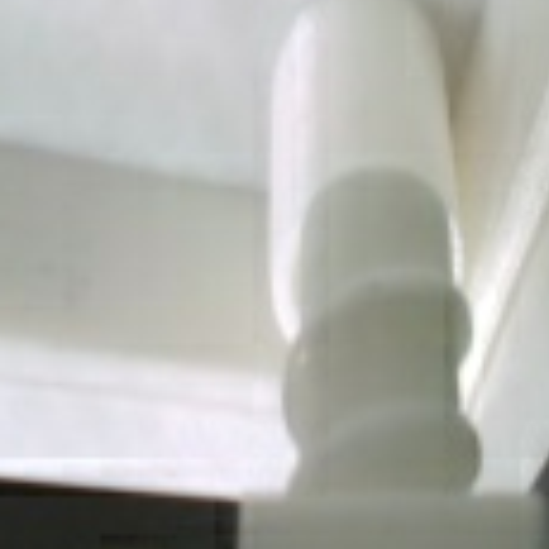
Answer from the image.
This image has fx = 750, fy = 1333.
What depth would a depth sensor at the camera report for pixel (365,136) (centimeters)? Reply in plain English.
Roughly 11.8 cm from the viewpoint.
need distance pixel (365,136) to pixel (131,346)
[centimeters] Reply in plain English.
Approximately 4.9 cm.
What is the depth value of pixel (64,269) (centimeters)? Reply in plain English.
About 14.2 cm.
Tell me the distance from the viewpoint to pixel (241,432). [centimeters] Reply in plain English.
Its depth is about 14.8 cm.
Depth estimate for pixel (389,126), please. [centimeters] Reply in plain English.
About 11.9 cm.
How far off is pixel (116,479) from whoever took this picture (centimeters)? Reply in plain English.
Looks like 15.6 cm.
